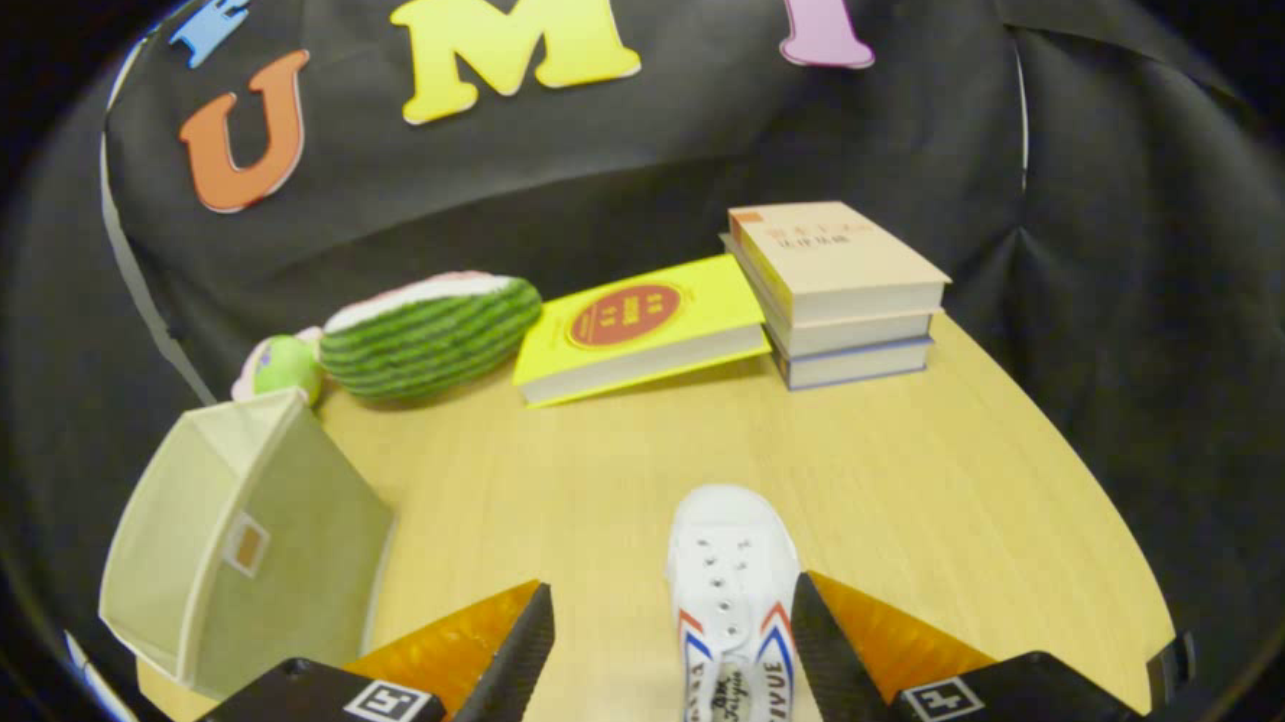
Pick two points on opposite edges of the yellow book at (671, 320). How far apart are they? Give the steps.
Actual size ≈ 26.2 cm
Endpoints: (518, 358), (756, 300)
Size in pixels = √((756 − 518)² + (358 − 300)²) = 245 px
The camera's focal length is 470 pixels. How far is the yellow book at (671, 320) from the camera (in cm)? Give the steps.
Distance from the camera = focal length × actual size ÷ size in pixels = 470 × 26.2 ÷ 245 = 50.3 cm
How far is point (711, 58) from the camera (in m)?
0.500
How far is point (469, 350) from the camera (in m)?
0.478
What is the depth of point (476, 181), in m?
0.585
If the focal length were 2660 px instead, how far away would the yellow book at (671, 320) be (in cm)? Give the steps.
Distance from the camera = focal length × actual size ÷ size in pixels = 2660 × 26.2 ÷ 245 = 284.5 cm
